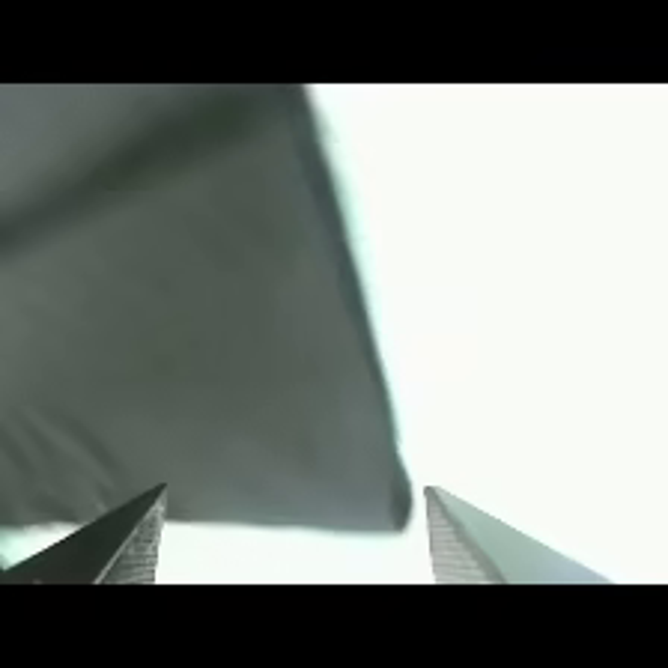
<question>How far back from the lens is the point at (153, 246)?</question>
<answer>The point at (153, 246) sits about 31.2 centimetres away.</answer>
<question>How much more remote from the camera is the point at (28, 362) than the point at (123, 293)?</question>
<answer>The gap is 6.3 centimetres.</answer>
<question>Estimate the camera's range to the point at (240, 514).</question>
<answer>It's 34.8 centimetres away.</answer>
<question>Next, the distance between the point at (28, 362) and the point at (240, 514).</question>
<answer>I'd say 15.8 centimetres.</answer>
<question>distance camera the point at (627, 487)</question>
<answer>22.1 centimetres.</answer>
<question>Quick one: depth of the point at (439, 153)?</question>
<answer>The point at (439, 153) sits about 22.3 centimetres away.</answer>
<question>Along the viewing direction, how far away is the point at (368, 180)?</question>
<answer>It's 24.0 centimetres away.</answer>
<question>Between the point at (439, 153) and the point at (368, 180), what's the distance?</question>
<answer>2.8 centimetres or so.</answer>
